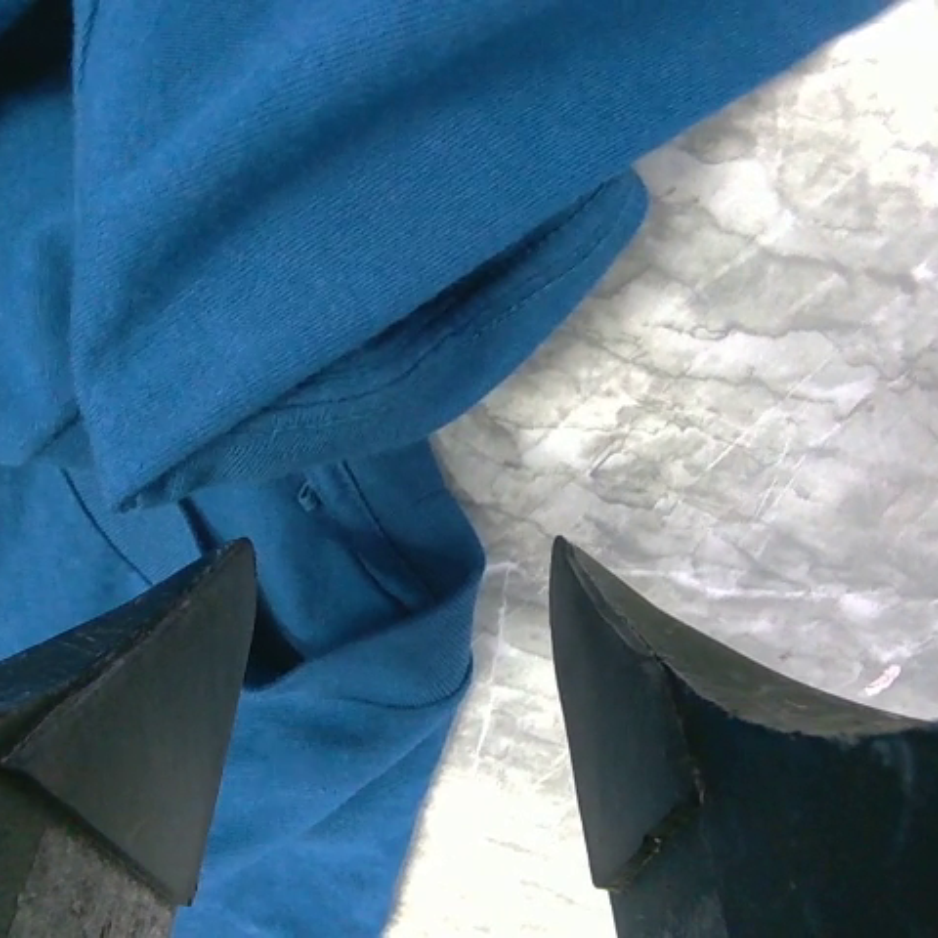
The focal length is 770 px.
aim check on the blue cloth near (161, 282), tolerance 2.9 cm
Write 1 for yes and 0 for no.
0
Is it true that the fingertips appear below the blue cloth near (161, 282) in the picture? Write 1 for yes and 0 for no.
1.
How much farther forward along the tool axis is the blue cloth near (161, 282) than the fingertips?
Close to 1.1 cm.
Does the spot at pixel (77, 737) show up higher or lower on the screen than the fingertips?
The spot at pixel (77, 737) is lower in the picture.
